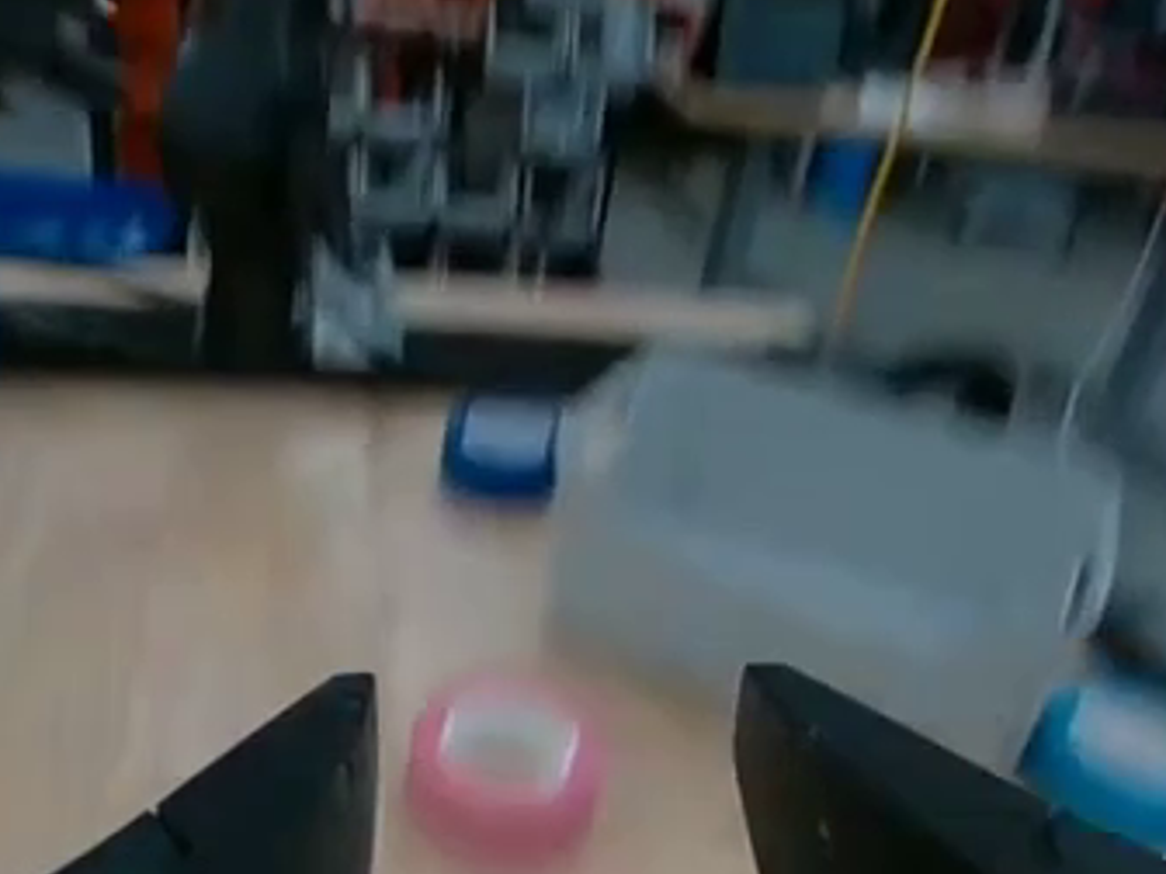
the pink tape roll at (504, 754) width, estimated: 60 mm
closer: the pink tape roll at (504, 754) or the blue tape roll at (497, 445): the pink tape roll
